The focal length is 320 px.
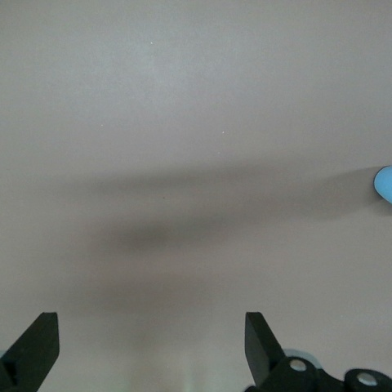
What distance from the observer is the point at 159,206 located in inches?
21.50

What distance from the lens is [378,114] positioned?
1.773 ft

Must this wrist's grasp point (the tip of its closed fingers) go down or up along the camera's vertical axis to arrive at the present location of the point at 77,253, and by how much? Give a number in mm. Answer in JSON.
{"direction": "down", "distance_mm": 40}

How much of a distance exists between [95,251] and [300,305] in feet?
1.33

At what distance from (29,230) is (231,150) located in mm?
376

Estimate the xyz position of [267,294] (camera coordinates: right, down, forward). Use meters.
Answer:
(0.136, 0.188, 0.613)

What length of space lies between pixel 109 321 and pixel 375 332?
21.06 inches

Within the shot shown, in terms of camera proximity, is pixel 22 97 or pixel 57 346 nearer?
pixel 57 346

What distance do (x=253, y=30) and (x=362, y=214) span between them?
1.204 ft

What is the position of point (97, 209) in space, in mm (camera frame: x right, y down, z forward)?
(-172, 23, 536)

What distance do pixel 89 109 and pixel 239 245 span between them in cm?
34.7

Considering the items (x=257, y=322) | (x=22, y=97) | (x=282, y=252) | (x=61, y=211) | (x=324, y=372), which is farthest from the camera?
(x=282, y=252)

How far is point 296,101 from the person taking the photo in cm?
52.1

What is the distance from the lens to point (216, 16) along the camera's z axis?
0.47 m

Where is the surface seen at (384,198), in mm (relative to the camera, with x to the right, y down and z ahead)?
(318, 4, 558)

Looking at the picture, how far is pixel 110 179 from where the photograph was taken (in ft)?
1.72

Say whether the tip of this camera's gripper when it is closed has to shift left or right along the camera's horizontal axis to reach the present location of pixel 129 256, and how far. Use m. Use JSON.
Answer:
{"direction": "left", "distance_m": 0.098}

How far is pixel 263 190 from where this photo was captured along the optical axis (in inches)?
21.91

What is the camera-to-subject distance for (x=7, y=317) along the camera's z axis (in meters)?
0.58

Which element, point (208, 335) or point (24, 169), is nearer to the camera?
point (24, 169)

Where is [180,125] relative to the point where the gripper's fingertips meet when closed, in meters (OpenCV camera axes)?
(-0.002, -0.178, 0.350)

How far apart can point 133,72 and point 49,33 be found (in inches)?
5.33

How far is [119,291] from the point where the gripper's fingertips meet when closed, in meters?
0.45

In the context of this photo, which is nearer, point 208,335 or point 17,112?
point 17,112

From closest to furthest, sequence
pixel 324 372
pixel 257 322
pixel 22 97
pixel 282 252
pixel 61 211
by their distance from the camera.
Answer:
pixel 324 372, pixel 257 322, pixel 22 97, pixel 61 211, pixel 282 252

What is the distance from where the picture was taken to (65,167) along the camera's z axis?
0.51m

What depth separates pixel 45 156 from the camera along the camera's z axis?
1.652 ft
